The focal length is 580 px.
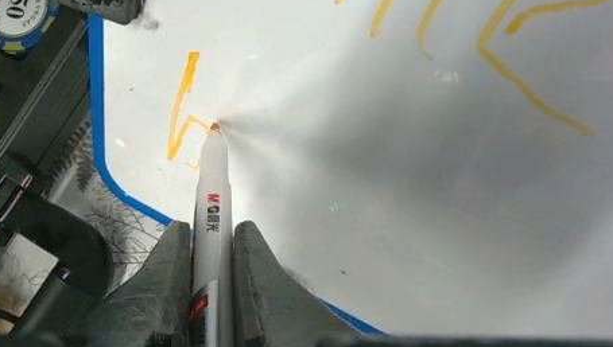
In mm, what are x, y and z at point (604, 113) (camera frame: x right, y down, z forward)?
(65, -13, 141)

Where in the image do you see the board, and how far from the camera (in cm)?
(447, 184), 17.0 cm

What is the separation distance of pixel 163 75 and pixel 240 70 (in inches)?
1.19

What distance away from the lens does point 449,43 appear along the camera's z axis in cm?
14.3

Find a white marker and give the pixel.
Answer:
(210, 225)

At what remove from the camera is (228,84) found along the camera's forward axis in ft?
0.584

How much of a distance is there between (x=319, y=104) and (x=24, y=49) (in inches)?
5.57

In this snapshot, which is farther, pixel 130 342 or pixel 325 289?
pixel 325 289

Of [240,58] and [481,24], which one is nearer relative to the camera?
[481,24]

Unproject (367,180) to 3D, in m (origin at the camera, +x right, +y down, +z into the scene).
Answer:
(0.017, 0.002, 0.181)

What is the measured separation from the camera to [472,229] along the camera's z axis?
177 mm

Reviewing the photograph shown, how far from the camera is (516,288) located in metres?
0.185

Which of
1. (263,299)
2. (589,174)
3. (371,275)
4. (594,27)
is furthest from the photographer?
(371,275)

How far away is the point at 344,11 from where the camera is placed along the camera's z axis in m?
0.148

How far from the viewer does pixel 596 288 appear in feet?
0.567

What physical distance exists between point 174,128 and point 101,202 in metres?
0.093

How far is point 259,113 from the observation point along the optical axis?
0.593ft

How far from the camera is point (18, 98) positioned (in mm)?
226

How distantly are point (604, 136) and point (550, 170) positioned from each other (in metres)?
0.015
